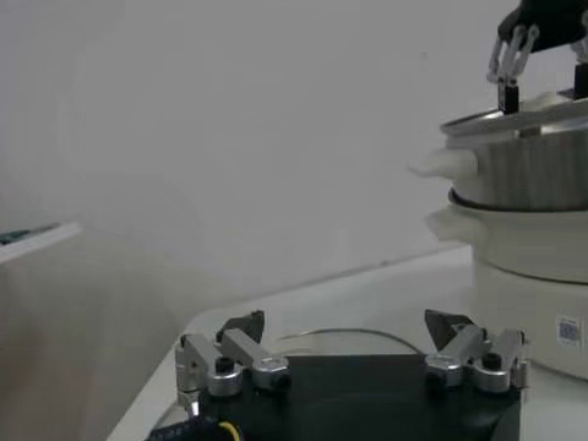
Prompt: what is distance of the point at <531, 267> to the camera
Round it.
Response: 31 cm.

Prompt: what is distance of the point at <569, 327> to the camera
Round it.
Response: 29 cm.

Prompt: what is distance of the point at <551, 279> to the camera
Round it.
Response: 30 cm.

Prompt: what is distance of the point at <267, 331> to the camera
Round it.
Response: 58 cm.

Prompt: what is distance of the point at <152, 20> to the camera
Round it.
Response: 65 cm.

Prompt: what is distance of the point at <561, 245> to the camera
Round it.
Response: 28 cm.

